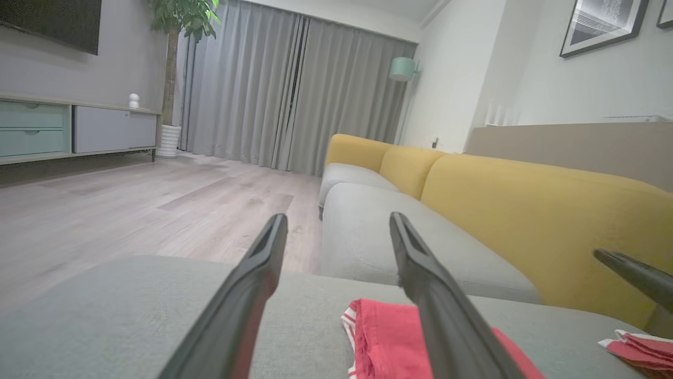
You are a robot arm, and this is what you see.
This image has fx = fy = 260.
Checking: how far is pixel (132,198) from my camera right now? From the viewpoint of this photo, pixel (132,198) is 61.1 inches away.
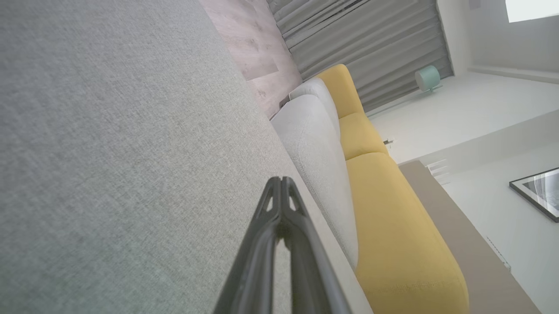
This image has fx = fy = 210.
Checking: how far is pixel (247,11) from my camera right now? From the viewpoint of this photo, pixel (247,11) is 76.5 inches away.
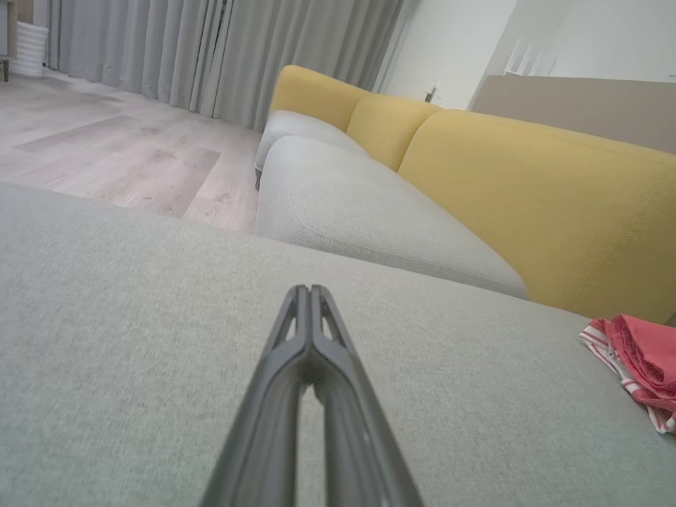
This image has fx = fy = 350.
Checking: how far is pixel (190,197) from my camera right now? From the viewpoint of this photo, pixel (190,197) is 55.2 inches away.
